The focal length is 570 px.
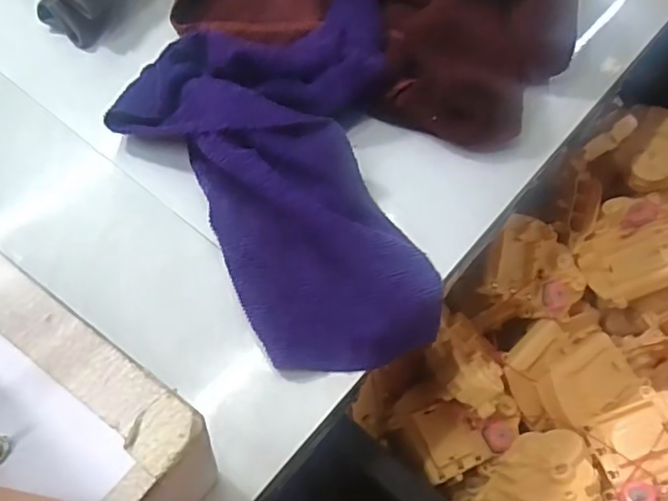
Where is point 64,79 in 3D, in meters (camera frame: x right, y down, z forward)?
(-0.166, -0.104, 0.344)

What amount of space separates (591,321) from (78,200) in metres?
0.408

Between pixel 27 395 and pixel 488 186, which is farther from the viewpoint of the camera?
pixel 488 186

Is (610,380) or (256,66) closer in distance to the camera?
(256,66)

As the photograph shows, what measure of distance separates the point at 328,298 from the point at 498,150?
0.153 m

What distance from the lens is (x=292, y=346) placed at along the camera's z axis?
25.5 cm

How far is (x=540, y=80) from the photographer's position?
379 millimetres

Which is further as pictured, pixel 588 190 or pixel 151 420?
pixel 588 190

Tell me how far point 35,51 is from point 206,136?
152 mm

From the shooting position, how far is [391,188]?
32.4cm

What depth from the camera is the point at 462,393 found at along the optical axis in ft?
1.218

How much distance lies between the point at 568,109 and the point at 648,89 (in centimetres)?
30.8

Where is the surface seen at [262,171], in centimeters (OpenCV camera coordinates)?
(-3.5, -3.8, 27.5)

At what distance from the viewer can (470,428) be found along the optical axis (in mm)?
416

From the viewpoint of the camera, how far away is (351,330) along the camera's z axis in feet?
0.857

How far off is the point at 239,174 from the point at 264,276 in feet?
0.175

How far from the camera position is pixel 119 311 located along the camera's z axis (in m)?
0.247

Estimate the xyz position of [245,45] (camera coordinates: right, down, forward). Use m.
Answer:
(-0.050, -0.113, 0.319)

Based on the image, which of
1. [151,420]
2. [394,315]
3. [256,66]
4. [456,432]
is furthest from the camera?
[456,432]

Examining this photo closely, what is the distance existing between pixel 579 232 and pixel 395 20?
0.855 feet

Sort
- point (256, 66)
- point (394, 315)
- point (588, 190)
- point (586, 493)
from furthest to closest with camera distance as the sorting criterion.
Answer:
1. point (588, 190)
2. point (586, 493)
3. point (256, 66)
4. point (394, 315)

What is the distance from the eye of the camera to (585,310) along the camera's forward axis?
50.1 cm

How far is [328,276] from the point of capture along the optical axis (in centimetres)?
26.7
